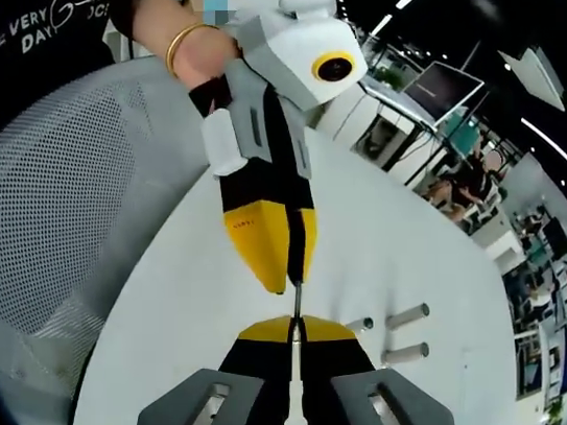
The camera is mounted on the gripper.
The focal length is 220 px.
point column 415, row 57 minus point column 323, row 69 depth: 114.4 in
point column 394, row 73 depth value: 125.7 in
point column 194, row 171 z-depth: 12.1 in
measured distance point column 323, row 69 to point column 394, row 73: 176.9 in
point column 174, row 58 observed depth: 5.2 in
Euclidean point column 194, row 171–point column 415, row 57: 193.6 in
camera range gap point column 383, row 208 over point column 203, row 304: 9.6 in
